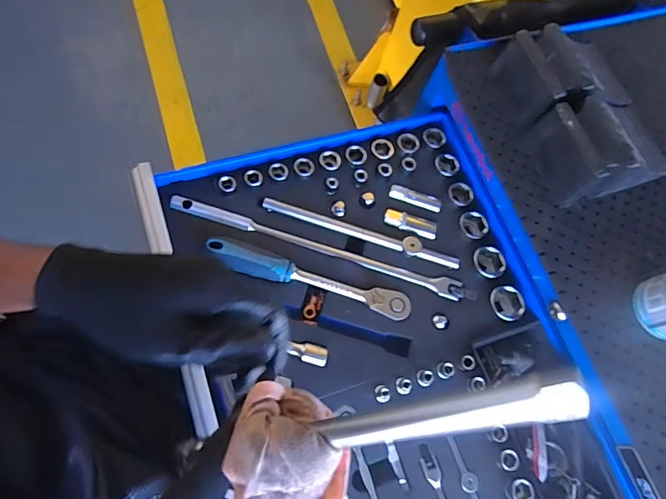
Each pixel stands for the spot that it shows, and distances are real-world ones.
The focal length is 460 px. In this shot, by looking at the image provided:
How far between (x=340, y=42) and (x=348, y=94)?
0.19m

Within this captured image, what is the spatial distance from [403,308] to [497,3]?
45.2 cm

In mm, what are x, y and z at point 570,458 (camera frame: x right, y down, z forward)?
(260, 229, 511)

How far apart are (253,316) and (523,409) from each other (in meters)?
0.18

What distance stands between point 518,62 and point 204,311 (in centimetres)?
44.9

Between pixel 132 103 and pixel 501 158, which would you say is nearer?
pixel 501 158

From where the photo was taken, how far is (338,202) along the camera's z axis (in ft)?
1.86

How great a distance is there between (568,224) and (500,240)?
82 millimetres

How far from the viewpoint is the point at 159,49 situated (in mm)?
1560

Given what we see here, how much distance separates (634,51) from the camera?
0.62 meters

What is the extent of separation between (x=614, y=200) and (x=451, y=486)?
36.4 centimetres

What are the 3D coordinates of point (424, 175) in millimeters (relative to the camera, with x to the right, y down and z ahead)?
(119, -97, 605)

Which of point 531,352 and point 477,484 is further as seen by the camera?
point 531,352

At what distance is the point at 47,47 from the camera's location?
1637 millimetres

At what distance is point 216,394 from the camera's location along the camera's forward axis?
35.4 cm

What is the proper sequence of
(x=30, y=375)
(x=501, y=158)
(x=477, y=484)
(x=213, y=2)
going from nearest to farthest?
(x=30, y=375) < (x=477, y=484) < (x=501, y=158) < (x=213, y=2)

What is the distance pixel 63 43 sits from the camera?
64.18 inches

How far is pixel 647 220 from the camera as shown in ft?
1.76

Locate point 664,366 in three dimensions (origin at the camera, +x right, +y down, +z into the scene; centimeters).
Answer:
(33.6, 11.9, 47.6)

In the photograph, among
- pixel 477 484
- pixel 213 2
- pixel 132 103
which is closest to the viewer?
pixel 477 484

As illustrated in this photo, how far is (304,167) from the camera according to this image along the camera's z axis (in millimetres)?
577

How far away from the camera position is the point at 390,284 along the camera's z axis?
541 mm

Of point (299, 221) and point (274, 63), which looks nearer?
point (299, 221)
